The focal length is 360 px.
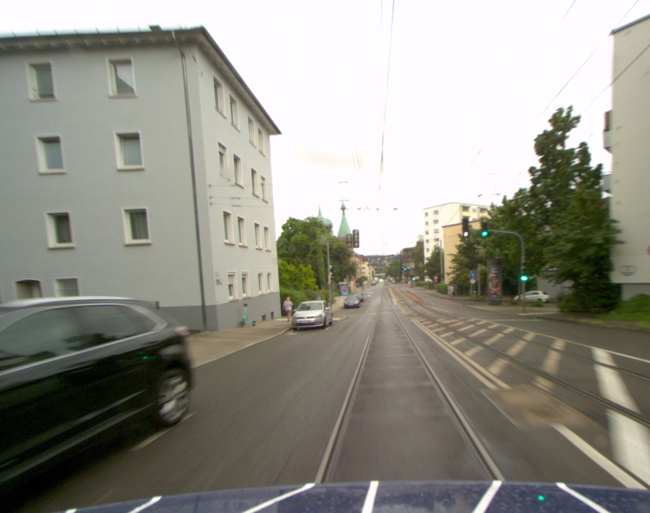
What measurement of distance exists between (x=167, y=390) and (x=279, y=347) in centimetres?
850

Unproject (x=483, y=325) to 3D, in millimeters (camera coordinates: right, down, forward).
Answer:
(7411, 3199, 15829)

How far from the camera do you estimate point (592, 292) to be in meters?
17.5

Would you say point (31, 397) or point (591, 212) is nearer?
point (31, 397)

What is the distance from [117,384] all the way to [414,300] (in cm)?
4517

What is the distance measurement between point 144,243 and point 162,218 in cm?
148

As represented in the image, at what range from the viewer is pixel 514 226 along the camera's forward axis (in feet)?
85.6

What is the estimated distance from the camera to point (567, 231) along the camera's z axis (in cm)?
1973

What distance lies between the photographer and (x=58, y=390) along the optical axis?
3307mm

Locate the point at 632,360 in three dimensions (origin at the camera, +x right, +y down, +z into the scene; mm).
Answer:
(6788, 2264, 6937)

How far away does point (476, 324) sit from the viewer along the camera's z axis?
53.8ft

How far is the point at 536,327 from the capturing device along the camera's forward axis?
1396 centimetres

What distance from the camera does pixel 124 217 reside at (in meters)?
18.0

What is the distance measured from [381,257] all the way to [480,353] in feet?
149

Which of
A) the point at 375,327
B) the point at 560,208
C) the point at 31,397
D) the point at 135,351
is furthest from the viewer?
the point at 560,208

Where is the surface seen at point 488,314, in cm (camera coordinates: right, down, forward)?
(1154, 402, 2387)

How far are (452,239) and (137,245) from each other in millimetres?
57794

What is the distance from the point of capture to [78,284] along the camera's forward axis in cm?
1821

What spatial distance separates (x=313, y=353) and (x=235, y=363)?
225 centimetres

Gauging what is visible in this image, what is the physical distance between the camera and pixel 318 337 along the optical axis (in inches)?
593

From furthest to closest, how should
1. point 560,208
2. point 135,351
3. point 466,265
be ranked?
point 466,265 → point 560,208 → point 135,351

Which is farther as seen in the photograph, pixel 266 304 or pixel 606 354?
pixel 266 304

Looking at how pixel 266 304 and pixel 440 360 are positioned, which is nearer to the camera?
pixel 440 360
